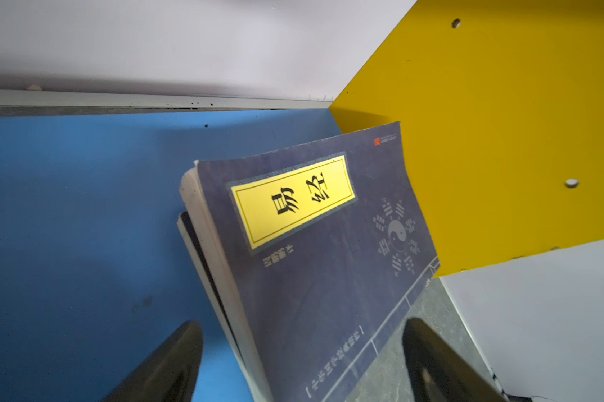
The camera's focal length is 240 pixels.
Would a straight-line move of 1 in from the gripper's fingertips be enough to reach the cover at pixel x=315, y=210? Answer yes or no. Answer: no
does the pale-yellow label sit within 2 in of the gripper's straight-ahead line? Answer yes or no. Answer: yes
